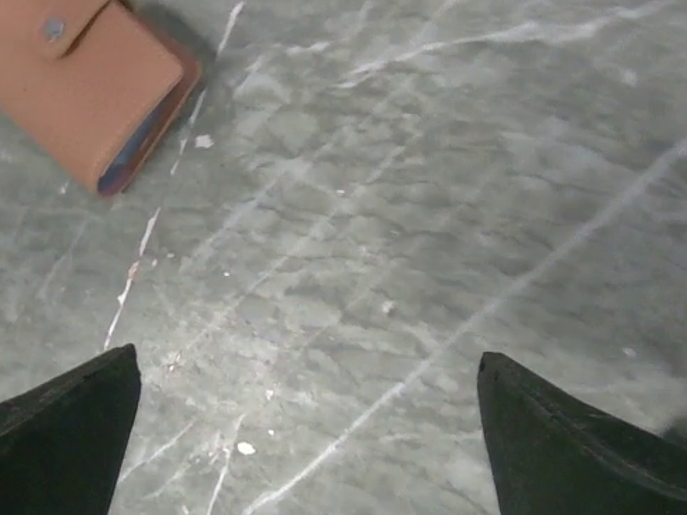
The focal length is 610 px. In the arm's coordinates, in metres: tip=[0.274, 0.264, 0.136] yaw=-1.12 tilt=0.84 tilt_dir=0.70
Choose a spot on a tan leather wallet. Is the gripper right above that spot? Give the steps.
Tan leather wallet: pixel (79, 71)
Spot straight below the gripper: (390, 312)
Gap right in the image ≈ -0.125 m
Gap up in the image ≈ 0.103 m
Image right, in the arm's axes = (cos(yaw), sin(yaw)) = (cos(-1.12), sin(-1.12)) = (0.436, -0.900)
Image up, in the arm's axes = (-sin(yaw), cos(yaw)) = (0.900, 0.436)
Move = gap right × image right + gap up × image up = -0.125 × (0.436, -0.900) + 0.103 × (0.900, 0.436) = (0.038, 0.157) m
New position = tip + move = (0.274, 0.264) + (0.038, 0.157) = (0.312, 0.421) m
Distance to move = √(0.038² + 0.157²) = 0.162 m
Lined up (within 0.02 m)? 0.162 ≥ 0.02, so no
